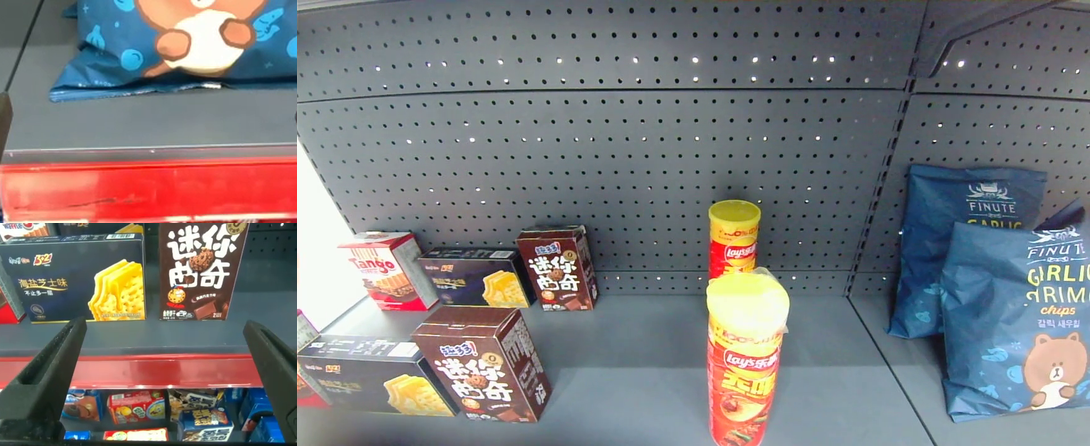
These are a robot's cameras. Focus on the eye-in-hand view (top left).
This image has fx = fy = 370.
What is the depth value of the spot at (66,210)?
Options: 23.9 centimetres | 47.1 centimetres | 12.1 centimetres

23.9 centimetres

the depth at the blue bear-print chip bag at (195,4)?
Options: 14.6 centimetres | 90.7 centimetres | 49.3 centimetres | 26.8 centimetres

26.8 centimetres

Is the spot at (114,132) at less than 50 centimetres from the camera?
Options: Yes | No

Yes

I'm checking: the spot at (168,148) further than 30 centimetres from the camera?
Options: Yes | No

No

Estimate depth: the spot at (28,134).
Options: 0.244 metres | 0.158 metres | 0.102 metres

0.244 metres

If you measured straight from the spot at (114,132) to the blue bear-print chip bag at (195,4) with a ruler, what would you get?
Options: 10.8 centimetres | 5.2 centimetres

10.8 centimetres

